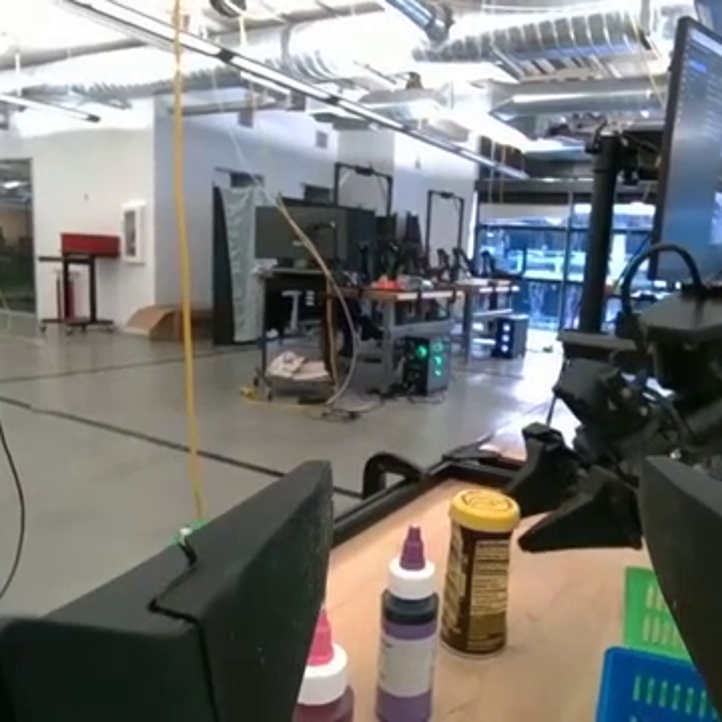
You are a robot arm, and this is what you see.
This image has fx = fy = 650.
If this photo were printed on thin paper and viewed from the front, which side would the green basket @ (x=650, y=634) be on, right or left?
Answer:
right
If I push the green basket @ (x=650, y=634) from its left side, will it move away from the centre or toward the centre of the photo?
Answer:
away from the centre
